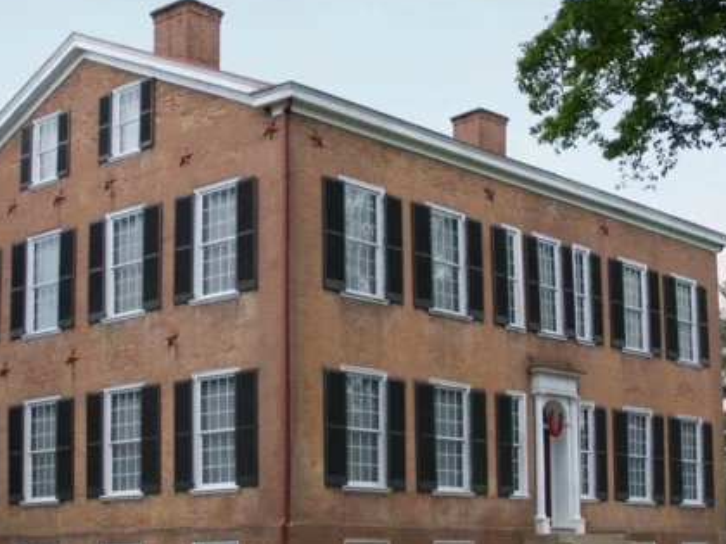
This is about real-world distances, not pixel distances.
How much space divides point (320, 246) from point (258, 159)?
66.3 inches

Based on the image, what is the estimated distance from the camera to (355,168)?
25.2 metres

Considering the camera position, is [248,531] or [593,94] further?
[248,531]

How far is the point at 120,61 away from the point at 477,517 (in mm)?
10025

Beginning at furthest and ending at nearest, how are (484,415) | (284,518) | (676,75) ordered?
(484,415)
(284,518)
(676,75)

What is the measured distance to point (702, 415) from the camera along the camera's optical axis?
34677 millimetres

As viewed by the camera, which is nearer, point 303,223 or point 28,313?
point 303,223

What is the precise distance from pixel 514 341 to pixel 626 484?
4.82m

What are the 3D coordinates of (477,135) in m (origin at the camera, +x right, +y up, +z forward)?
(2.21, 2.64, 30.37)

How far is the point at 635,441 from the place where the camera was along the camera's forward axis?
32075mm

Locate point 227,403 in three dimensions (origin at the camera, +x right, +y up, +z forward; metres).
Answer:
(-2.13, -2.06, 24.61)

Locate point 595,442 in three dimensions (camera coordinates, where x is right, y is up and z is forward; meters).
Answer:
(4.45, -3.28, 30.74)

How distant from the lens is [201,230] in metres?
25.4

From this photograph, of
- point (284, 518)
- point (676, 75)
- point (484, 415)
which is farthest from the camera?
point (484, 415)

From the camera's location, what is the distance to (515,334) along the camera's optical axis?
28607 mm

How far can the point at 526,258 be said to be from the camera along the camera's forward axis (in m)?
29.2

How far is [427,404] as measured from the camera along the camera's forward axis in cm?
2615

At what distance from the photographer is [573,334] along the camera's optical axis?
99.4ft

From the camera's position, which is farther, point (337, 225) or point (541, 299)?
point (541, 299)

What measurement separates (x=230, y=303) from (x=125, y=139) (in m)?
4.37

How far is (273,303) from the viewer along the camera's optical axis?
23902 millimetres

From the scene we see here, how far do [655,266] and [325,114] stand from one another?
11.2m

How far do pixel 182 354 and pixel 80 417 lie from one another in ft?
10.2
